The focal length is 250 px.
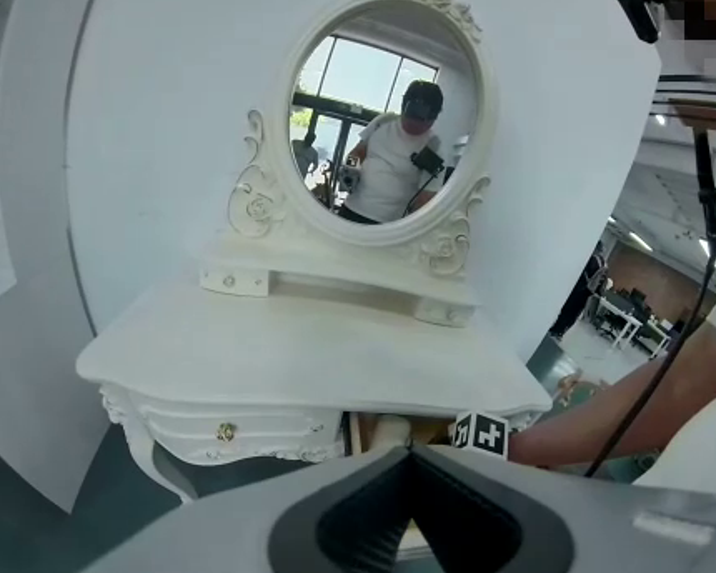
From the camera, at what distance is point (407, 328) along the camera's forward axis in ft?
2.04

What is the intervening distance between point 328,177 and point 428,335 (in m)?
0.48

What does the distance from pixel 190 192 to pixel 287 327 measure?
0.46 metres

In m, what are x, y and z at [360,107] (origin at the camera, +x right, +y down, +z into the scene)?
(-0.007, -0.454, 0.589)

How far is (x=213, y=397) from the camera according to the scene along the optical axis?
343mm

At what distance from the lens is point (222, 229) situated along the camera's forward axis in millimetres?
652

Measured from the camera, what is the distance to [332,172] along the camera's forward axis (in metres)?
0.65

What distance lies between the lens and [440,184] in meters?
0.67

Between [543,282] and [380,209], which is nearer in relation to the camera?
[380,209]

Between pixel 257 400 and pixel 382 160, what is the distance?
620 millimetres

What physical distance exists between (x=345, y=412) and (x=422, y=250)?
477mm

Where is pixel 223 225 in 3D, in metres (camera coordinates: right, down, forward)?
(-0.354, -0.166, 0.648)

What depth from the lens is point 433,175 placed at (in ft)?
2.17

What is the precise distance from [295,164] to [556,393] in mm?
1124

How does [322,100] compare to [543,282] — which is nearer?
[322,100]

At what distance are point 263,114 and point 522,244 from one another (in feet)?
2.70

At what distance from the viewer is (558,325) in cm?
307.9

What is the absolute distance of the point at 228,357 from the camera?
1.376 ft

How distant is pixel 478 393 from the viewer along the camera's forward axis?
0.45 meters

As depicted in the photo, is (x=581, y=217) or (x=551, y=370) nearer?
(x=581, y=217)

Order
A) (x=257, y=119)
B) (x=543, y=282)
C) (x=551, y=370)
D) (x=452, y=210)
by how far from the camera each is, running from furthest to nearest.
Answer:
(x=551, y=370), (x=543, y=282), (x=452, y=210), (x=257, y=119)

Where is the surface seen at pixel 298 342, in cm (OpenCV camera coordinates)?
(-12.0, 10.9, 49.6)

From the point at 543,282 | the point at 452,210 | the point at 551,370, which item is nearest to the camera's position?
the point at 452,210
